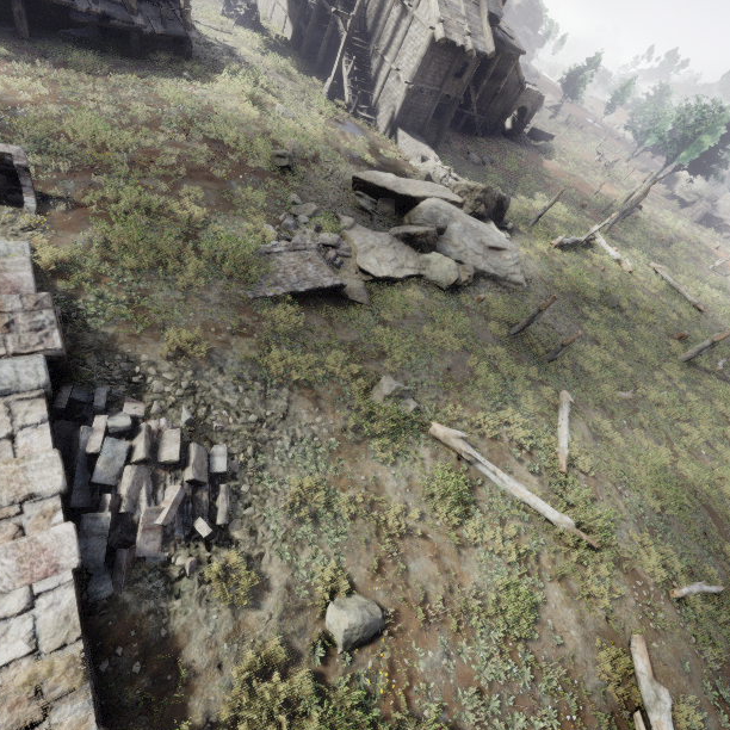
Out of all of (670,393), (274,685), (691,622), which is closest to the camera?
(274,685)

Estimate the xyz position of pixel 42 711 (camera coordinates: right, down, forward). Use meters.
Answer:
(-3.42, 3.67, 4.10)

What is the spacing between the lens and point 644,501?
11984 millimetres

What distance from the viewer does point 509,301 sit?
17.7m

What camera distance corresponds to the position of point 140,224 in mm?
10427

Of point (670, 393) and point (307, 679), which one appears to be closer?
point (307, 679)

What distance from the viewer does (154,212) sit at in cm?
1098

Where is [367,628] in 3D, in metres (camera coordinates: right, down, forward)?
(0.05, 4.50, 6.58)

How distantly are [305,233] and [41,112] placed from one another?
31.3ft

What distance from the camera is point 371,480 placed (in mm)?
8839

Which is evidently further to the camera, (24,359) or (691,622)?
(691,622)

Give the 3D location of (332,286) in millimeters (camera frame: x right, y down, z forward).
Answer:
(-1059, -2533, 12314)

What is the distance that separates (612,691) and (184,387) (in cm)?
1030

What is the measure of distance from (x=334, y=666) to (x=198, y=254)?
1008cm

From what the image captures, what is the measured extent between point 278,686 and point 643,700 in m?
6.93

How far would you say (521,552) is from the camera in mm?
8916

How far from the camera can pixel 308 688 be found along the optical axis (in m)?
5.83

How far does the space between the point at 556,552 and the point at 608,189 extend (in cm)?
5154

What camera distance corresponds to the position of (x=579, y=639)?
802cm

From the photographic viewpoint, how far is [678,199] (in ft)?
180

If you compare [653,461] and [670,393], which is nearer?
[653,461]

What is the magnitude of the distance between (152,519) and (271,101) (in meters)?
21.4

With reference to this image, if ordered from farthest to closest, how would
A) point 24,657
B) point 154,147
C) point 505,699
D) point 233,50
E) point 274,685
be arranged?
point 233,50, point 154,147, point 505,699, point 274,685, point 24,657
